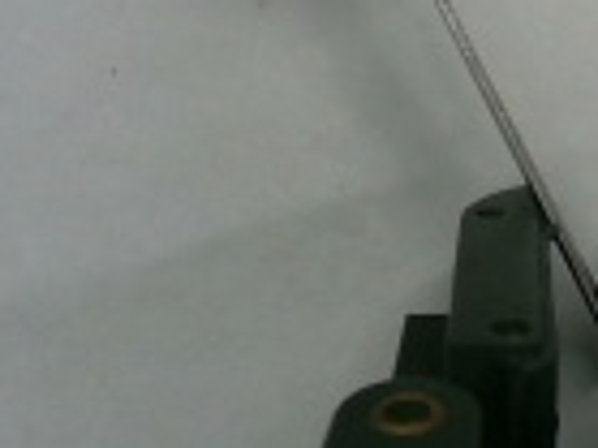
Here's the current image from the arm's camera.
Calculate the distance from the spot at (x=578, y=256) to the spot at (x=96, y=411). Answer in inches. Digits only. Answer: 2.2
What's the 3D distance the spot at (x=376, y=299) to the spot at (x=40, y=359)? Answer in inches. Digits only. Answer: 1.4
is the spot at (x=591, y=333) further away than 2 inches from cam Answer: yep
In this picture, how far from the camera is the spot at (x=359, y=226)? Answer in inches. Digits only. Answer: 4.4
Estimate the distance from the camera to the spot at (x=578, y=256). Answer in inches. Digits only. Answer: 4.3
